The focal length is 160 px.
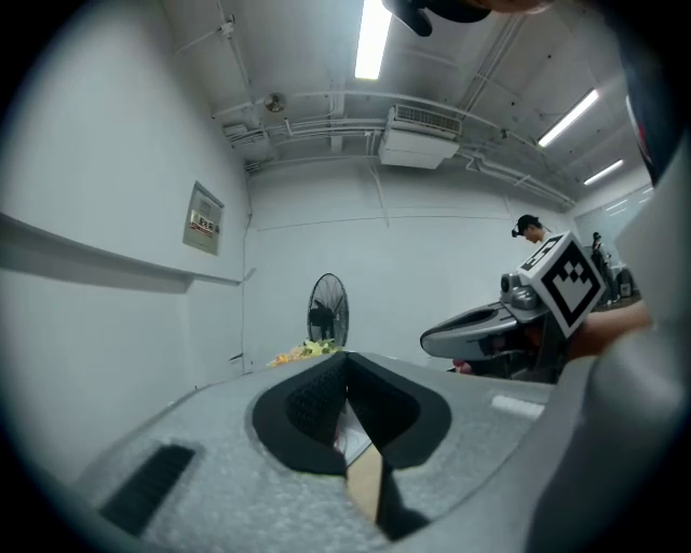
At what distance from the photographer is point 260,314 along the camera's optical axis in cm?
167.0

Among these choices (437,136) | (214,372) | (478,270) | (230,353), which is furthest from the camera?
(478,270)

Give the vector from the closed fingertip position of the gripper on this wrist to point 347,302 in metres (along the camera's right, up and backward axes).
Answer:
(0.021, -0.281, -1.618)

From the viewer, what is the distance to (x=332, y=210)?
193.9cm

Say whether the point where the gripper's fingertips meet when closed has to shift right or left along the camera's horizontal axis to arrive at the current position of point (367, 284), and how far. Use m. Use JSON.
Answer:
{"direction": "right", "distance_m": 0.254}

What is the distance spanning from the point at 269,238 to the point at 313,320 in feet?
3.703

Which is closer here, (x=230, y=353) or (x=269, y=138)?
(x=230, y=353)

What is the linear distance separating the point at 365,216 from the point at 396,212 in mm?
426

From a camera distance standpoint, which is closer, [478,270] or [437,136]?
[437,136]

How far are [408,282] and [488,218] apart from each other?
1879 millimetres

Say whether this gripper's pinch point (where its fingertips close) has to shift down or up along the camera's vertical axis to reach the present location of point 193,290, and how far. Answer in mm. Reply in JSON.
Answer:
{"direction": "down", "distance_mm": 91}

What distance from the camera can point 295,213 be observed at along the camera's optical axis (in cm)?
190.7

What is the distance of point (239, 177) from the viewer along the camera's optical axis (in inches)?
64.12

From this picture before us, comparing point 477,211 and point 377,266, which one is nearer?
point 377,266

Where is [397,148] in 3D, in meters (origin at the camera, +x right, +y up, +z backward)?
(0.640, 1.479, -1.632)

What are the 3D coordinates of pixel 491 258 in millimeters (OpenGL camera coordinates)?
(2229, 199, -1973)

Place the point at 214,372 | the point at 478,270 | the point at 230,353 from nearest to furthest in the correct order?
the point at 214,372, the point at 230,353, the point at 478,270

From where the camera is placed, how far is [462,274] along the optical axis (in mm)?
1908

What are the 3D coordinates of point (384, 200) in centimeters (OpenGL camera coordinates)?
(52.9, 93.5, -200.0)

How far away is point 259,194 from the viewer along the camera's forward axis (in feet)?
6.261

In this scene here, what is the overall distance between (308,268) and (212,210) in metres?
1.147

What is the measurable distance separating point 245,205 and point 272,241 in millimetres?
633

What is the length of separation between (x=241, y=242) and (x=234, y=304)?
71.0 centimetres

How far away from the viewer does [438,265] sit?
1909mm

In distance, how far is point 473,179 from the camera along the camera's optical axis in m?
2.182

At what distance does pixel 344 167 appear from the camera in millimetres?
2026

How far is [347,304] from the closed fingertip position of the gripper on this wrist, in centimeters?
164.6
